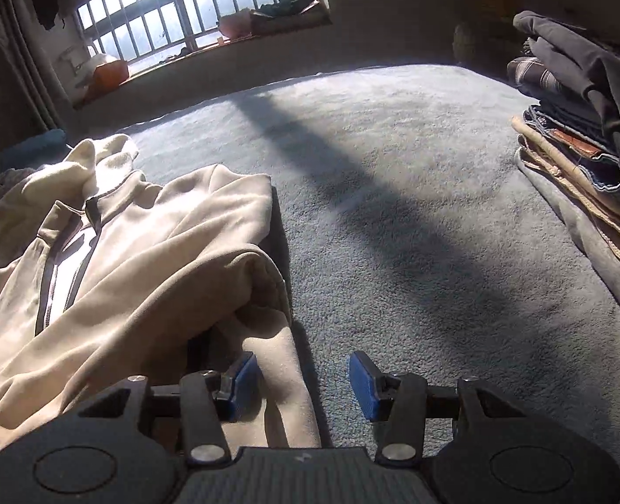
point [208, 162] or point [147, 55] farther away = point [147, 55]
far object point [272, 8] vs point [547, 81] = point [272, 8]
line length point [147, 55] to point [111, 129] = 818mm
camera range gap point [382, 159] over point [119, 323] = 136mm
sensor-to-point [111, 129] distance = 1443mm
